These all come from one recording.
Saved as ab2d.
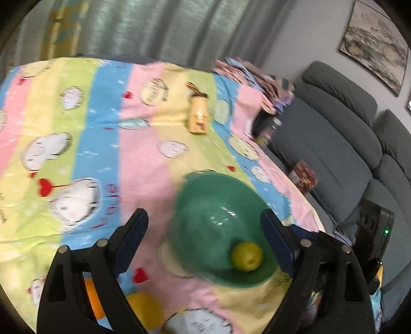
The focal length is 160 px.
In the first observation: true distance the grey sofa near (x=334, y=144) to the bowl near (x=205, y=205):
74 centimetres.
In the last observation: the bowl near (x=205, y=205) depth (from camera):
31 centimetres.
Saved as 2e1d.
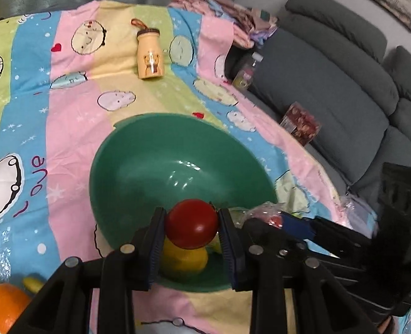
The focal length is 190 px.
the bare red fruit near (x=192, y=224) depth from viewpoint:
10 centimetres.
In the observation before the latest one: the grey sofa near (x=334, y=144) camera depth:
60 centimetres.
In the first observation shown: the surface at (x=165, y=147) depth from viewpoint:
43 centimetres.
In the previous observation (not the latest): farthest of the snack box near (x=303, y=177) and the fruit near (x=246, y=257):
The snack box.
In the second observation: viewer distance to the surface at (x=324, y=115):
56 centimetres.
